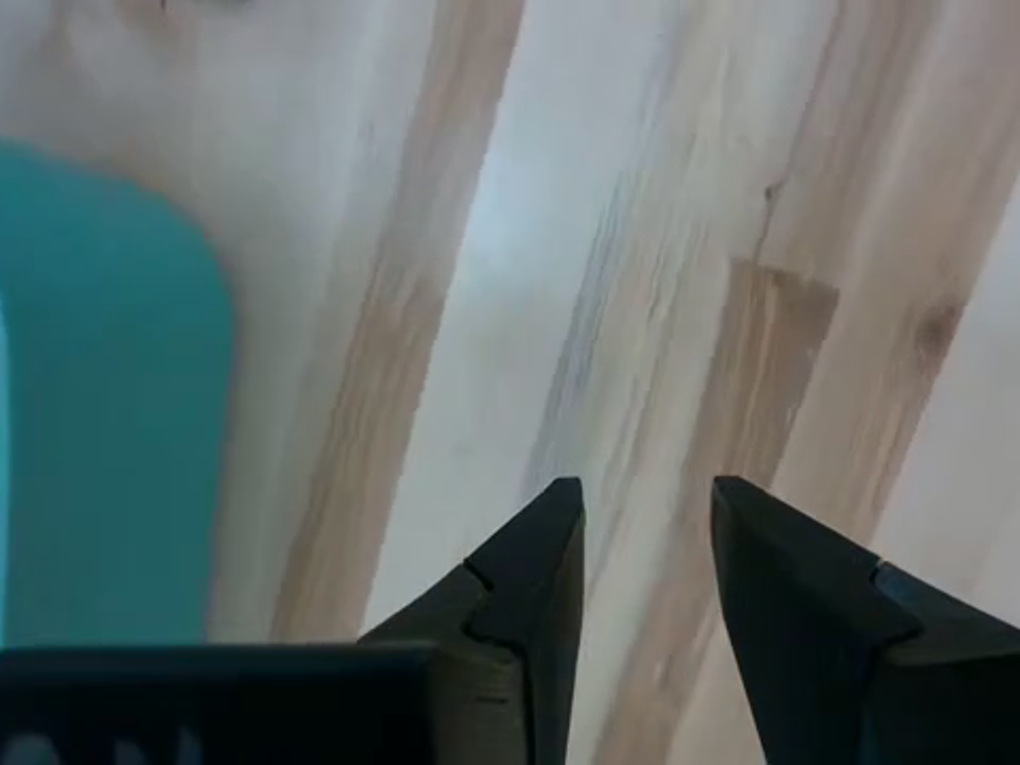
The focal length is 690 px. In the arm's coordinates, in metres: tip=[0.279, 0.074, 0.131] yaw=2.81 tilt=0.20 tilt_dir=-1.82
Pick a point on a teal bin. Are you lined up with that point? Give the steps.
Teal bin: at (94, 266)
Going straight down, the gripper lands at: (621, 387)
Error right in the image ≈ -0.123 m
Error up in the image ≈ 0.041 m
Image right, in the arm's axes = (cos(yaw), sin(yaw)) = (cos(2.81), sin(2.81)) = (-0.946, 0.326)
Image up, in the arm's axes = (-sin(yaw), cos(yaw)) = (-0.326, -0.946)
Move = error right × image right + error up × image up = -0.123 × (-0.946, 0.326) + 0.041 × (-0.326, -0.946) = (0.103, -0.079) m
Target = tip + move = (0.279, 0.074) + (0.103, -0.079) = (0.382, -0.005) m
Length of the move = √(0.103² + (-0.079)²) = 0.130 m
Lined up (within 0.02 m)? 0.130 ≥ 0.02, so no
